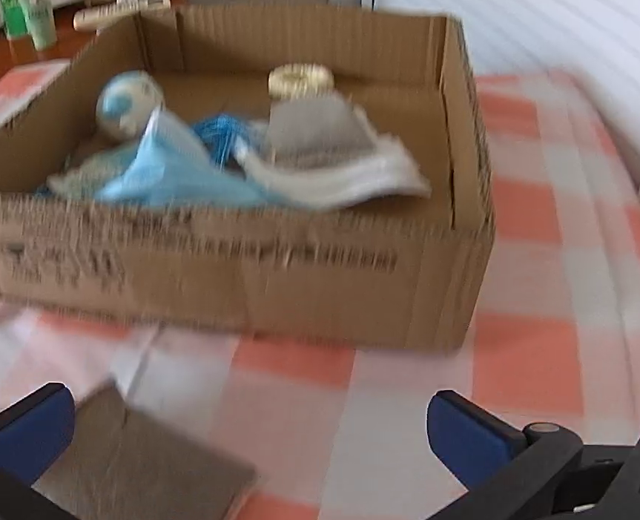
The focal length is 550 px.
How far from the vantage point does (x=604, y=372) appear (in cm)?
25.3

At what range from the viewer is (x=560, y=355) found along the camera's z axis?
0.855ft

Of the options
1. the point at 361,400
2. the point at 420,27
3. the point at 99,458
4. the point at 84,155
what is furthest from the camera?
the point at 420,27

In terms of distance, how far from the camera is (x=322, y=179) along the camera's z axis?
0.297 meters

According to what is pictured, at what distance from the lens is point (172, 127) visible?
261 mm

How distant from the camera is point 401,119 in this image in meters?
0.390

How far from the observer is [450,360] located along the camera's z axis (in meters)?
0.260

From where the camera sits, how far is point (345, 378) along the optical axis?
10.02 inches

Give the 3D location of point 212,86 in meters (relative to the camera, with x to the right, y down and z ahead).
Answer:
(-0.085, -0.141, 0.425)

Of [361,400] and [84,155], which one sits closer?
[361,400]

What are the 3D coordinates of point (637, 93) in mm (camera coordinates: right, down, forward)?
(266, -136, 388)

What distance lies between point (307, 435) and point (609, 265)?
8.33 inches

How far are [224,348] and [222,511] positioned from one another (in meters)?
0.085

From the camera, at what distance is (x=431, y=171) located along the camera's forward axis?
341 millimetres

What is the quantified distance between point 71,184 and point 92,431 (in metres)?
0.143

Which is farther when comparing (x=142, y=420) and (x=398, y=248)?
(x=142, y=420)

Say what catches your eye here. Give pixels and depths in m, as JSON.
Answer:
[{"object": "grey cloth", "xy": [139, 472], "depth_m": 0.196}, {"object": "cardboard box", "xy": [242, 268], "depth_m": 0.219}]

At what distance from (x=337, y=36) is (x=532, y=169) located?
0.569 feet
